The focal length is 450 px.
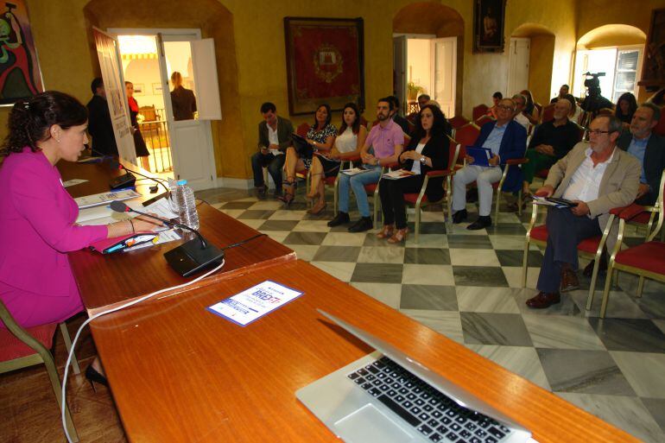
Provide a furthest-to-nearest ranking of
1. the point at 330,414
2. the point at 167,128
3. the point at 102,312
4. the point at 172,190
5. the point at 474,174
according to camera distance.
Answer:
the point at 167,128
the point at 474,174
the point at 172,190
the point at 102,312
the point at 330,414

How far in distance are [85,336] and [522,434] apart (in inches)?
100

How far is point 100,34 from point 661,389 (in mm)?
5456

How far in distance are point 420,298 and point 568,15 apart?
401 inches

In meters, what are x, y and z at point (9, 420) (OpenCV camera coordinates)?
(-1.44, 0.89, 2.02)

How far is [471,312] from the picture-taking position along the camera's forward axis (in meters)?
2.89

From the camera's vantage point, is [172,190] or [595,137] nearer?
[172,190]

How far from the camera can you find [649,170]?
11.4 feet

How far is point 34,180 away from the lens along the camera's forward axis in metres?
1.70

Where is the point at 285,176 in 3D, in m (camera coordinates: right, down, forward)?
(-0.63, -0.60, 6.06)

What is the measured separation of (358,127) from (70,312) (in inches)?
148

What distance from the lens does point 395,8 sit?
7.38 meters

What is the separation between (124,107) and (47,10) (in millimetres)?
1216

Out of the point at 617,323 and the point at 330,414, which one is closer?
the point at 330,414

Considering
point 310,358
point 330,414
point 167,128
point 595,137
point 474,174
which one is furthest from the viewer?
point 167,128

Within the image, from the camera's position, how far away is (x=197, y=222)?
2184 mm

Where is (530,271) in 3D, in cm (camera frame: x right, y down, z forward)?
(150, 38, 344)

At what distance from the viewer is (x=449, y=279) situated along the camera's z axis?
11.1 ft

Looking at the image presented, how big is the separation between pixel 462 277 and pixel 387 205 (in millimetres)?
1116

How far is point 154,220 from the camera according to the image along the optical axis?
2.13 metres

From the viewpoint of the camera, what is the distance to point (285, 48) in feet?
21.0

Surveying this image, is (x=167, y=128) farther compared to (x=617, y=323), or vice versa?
(x=167, y=128)

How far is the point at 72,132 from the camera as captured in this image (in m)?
1.88
